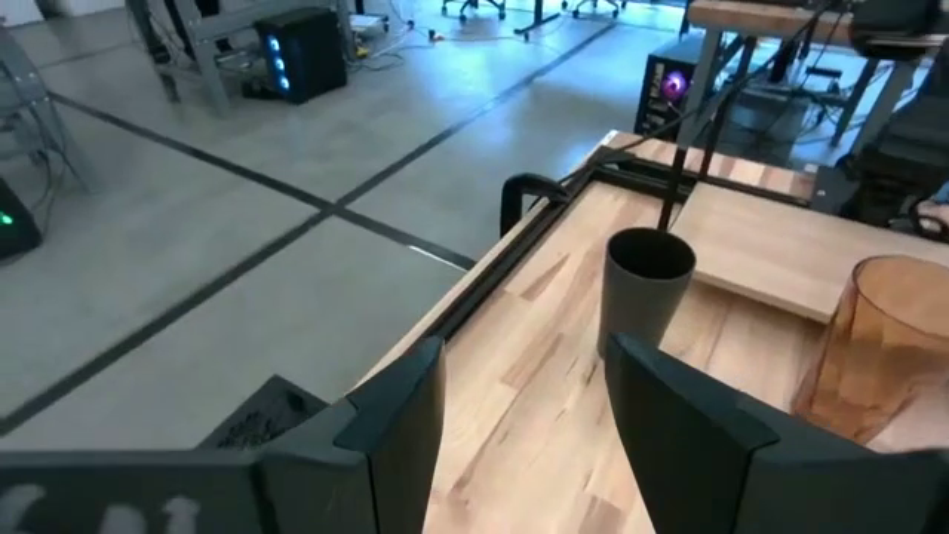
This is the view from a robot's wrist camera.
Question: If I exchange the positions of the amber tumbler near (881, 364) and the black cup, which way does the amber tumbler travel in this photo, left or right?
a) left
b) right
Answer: a

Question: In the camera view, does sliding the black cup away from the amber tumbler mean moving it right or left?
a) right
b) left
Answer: b

